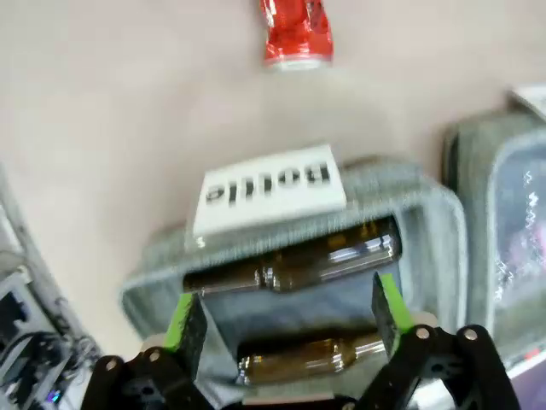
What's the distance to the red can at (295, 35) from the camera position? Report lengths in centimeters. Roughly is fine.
Around 19 cm.
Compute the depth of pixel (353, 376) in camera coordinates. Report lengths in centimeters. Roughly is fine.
Around 32 cm.
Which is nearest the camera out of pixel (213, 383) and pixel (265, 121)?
Pixel (265, 121).
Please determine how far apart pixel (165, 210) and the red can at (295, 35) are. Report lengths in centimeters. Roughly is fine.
Around 19 cm.
